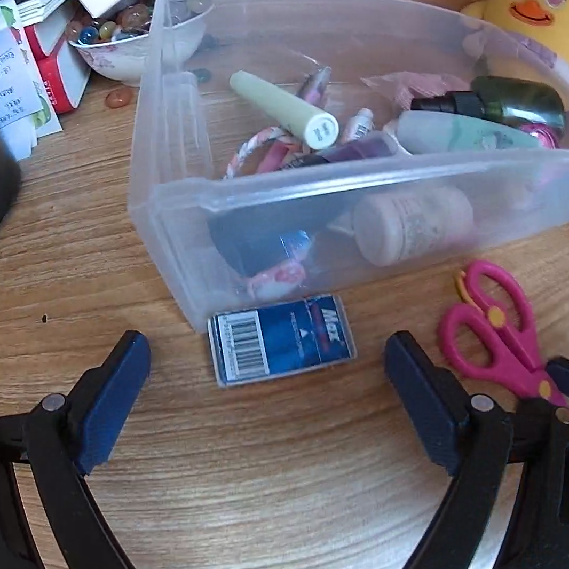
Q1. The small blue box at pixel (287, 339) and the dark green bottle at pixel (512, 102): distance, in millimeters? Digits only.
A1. 160

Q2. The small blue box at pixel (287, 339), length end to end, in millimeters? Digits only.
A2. 51

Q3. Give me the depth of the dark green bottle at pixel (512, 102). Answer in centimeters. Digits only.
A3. 12.1

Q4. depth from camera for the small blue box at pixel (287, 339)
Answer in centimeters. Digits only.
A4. 11.4

